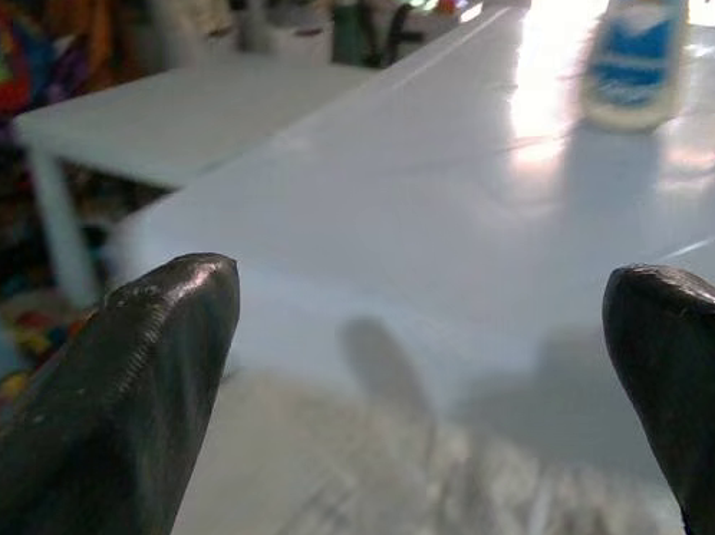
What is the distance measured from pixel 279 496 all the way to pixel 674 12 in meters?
0.902

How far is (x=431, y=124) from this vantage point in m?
0.367

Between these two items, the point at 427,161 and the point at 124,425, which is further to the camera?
the point at 427,161

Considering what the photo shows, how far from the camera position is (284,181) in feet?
0.954

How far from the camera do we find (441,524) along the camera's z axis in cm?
94.2

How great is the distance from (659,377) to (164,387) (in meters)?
0.068

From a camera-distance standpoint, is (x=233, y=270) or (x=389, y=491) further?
(x=389, y=491)

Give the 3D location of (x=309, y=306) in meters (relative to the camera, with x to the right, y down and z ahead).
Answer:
(-0.017, 0.014, 0.214)

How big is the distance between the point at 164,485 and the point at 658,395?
0.227 ft

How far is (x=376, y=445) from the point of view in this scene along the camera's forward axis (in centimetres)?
106.5

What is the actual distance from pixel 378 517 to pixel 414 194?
80.1 cm

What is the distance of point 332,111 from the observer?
1.257ft

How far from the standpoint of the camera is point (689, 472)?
0.077 metres

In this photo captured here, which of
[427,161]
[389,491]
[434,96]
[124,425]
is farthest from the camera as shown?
[389,491]

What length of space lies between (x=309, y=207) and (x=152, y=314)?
19.6cm

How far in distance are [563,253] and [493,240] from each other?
0.029 metres

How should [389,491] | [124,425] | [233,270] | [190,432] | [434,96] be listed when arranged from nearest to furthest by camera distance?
[124,425] < [190,432] < [233,270] < [434,96] < [389,491]

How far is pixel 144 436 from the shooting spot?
0.221 ft

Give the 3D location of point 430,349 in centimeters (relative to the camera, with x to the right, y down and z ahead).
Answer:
(2.5, 2.8, 19.8)

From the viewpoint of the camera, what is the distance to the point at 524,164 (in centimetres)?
31.4

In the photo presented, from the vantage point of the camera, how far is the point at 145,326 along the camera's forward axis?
0.072 meters

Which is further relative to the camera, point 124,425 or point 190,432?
point 190,432

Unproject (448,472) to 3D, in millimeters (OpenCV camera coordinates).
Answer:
(159, 357, 1018)
